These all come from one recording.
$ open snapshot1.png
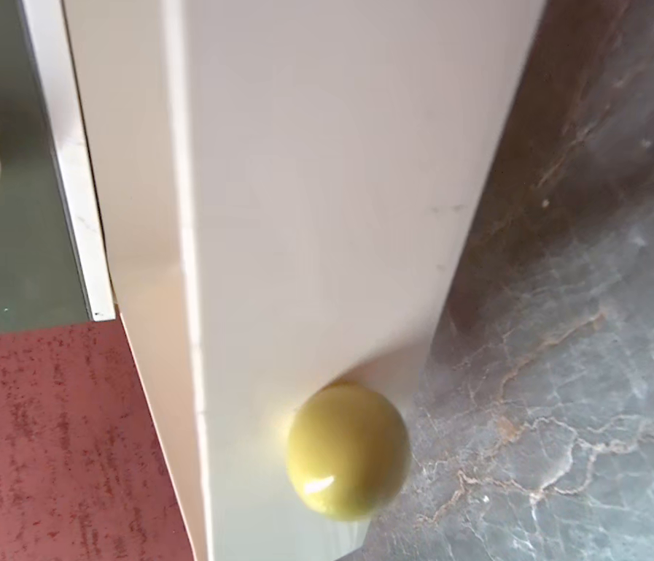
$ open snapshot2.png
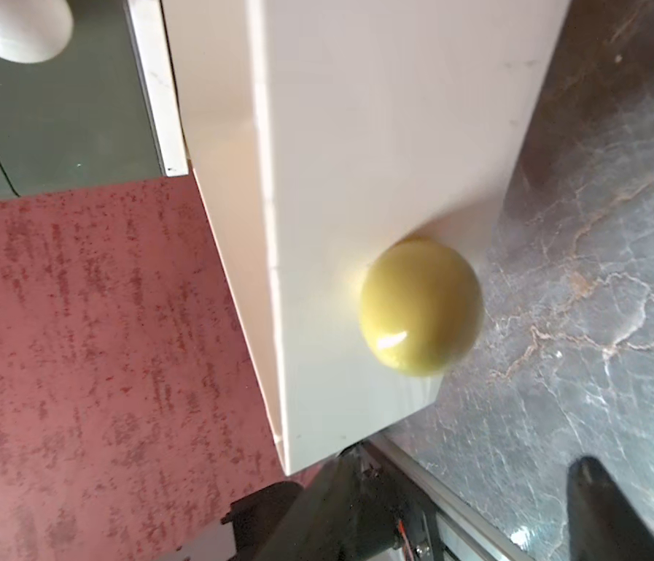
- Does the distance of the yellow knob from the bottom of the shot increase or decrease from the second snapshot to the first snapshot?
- Decrease.
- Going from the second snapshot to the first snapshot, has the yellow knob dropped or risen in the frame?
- Dropped.
